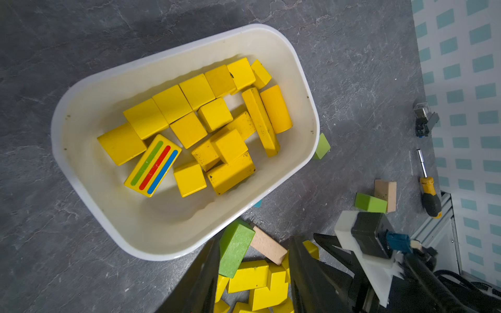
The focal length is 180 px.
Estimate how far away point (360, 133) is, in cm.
36.1
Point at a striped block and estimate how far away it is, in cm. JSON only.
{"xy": [153, 165], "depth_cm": 18.0}
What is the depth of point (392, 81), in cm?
40.6
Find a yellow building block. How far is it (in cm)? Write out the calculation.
Pixel: (214, 116)
Edges: (202, 121), (227, 108)
Span in the image = √((227 − 202)² + (121 − 108)²) = 28 px
Real span ≈ 3.3 cm
Depth = focal length × real span ÷ span in the image = 180 × 3.3 ÷ 28 = 21.2 cm
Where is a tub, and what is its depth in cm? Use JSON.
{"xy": [173, 244], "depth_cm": 17.1}
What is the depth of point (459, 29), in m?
0.413
